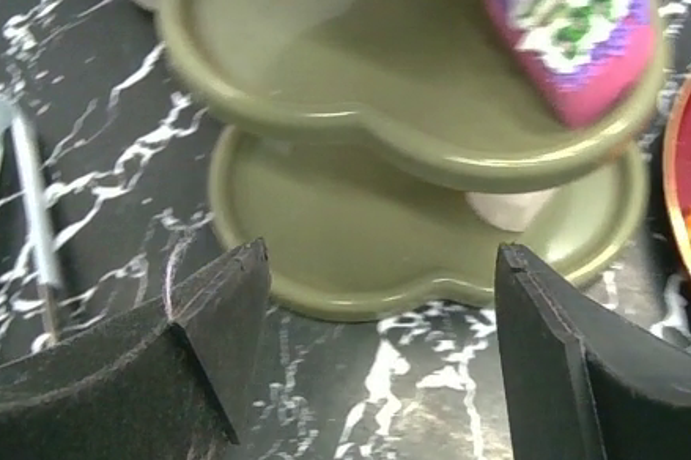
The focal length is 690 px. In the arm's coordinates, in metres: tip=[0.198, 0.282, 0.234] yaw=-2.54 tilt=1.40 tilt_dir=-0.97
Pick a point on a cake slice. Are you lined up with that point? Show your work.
Cake slice: pixel (575, 27)
Where the gripper would land if it went straight down: (398, 434)
Offset right in the picture ≈ 0.067 m
Offset up in the picture ≈ 0.107 m
Picture right, in the arm's axes = (cos(yaw), sin(yaw)) = (cos(-2.54), sin(-2.54)) = (-0.824, -0.566)
Picture up, in the arm's axes = (-sin(yaw), cos(yaw)) = (0.566, -0.824)
Move = offset right × picture right + offset up × picture up = 0.067 × (-0.824, -0.566) + 0.107 × (0.566, -0.824) = (0.005, -0.126) m
Target = tip + move = (0.198, 0.282) + (0.005, -0.126) = (0.203, 0.156) m
Length of the move = √(0.005² + (-0.126)²) = 0.126 m
Lined up (within 0.02 m)? 0.126 ≥ 0.02, so no
